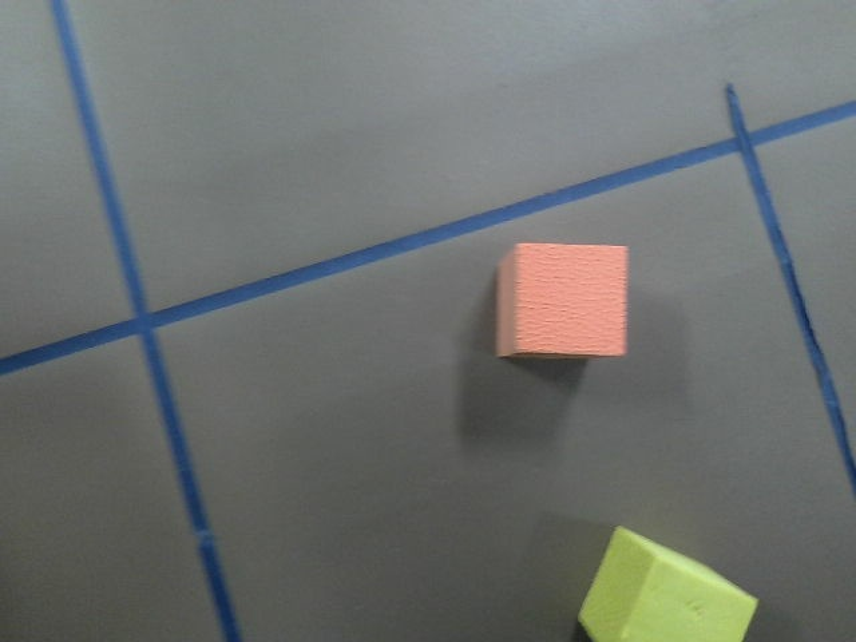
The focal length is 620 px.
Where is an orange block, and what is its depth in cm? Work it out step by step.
Position in the image: (562, 300)
Opposite edges: (560, 357), (563, 245)
Size in pixels = √((563 - 560)² + (357 - 245)²) = 112 px
Actual size ≈ 6.0 cm
Depth = focal length × actual size / size in pixels = 620 × 6.0 / 112 = 33.2 cm
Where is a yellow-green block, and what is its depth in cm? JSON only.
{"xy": [669, 590], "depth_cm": 32.2}
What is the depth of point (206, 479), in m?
0.378
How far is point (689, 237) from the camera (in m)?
0.403
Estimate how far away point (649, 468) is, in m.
0.392
